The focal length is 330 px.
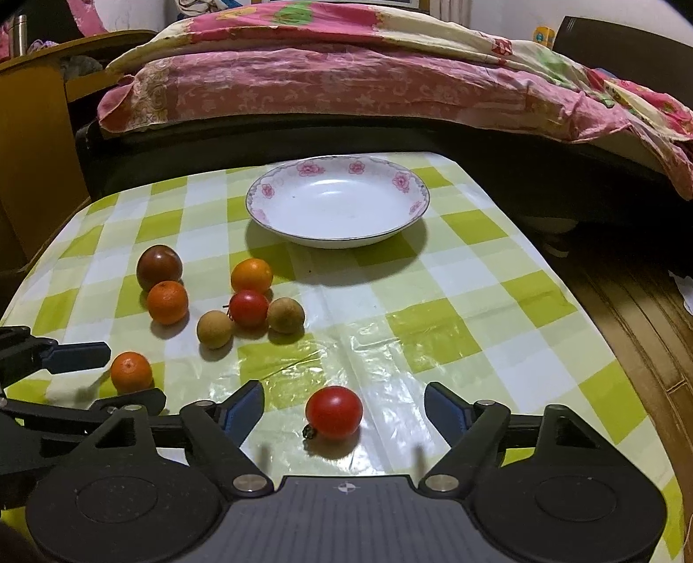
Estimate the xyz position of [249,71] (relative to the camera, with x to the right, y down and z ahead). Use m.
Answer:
(-0.132, -0.292, 0.369)

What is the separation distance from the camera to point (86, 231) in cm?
32.1

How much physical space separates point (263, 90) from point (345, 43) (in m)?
0.14

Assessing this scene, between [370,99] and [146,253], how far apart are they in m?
0.35

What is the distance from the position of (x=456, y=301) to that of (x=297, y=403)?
0.471 ft

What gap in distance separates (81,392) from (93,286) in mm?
124

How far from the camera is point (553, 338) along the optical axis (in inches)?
8.45

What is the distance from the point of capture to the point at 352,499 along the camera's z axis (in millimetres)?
48

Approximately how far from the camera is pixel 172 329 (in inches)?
8.77

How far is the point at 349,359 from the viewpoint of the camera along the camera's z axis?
0.686 ft

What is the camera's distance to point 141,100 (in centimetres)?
35.3

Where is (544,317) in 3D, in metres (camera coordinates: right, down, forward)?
(0.161, 0.026, 0.231)

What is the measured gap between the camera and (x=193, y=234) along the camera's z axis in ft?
1.04

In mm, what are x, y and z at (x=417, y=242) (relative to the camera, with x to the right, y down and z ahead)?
(67, -38, 305)

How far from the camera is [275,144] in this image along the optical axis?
0.42 meters

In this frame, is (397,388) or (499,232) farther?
(499,232)

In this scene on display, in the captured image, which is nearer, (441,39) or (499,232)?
(499,232)

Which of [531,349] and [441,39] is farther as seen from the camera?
[441,39]

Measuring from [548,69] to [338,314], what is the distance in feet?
2.17

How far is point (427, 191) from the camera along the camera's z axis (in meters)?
0.31

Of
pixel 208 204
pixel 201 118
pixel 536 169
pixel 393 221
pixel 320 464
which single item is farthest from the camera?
pixel 536 169

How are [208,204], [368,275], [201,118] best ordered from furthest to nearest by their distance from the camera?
[201,118] > [208,204] > [368,275]

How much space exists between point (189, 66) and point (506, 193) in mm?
549
